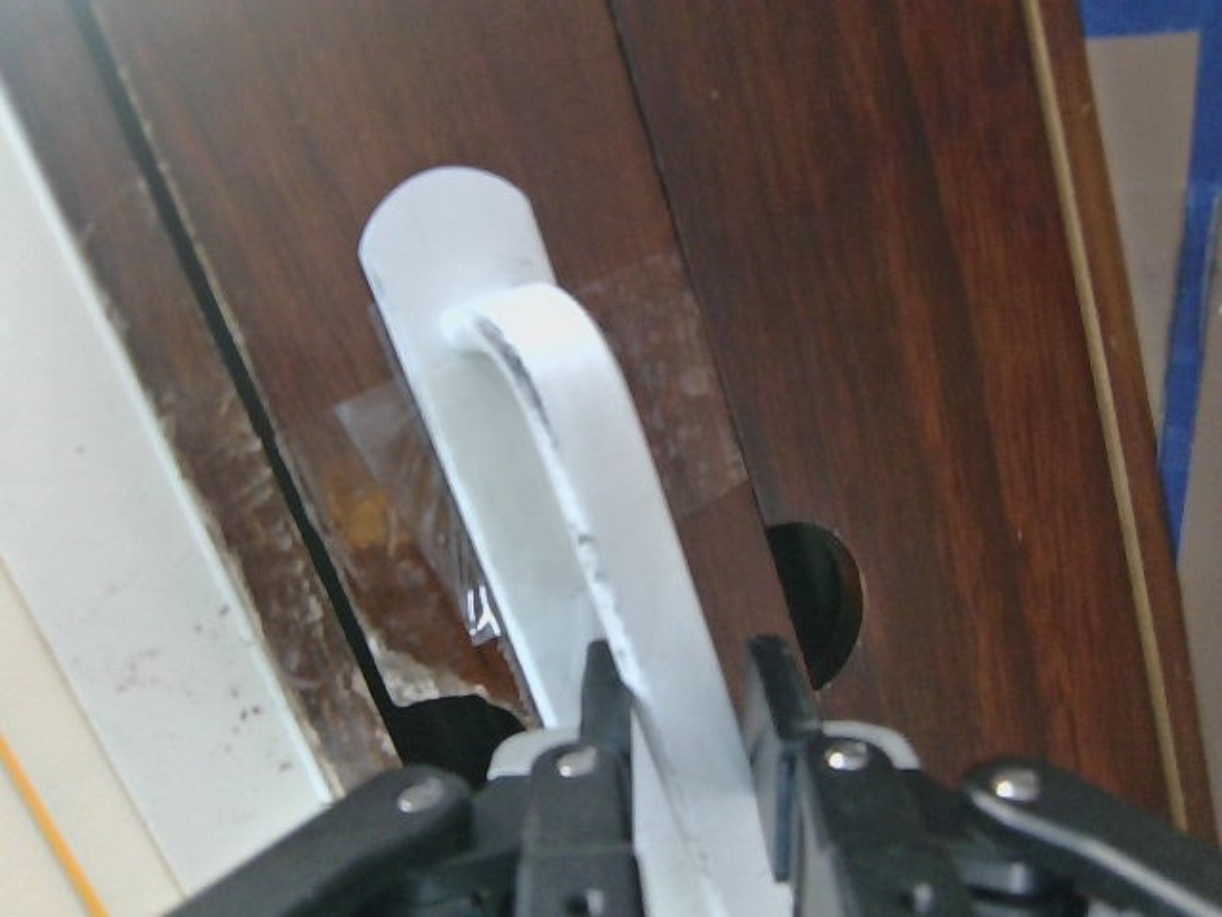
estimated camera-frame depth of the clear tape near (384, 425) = 0.149 meters
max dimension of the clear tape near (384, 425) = 0.048 meters
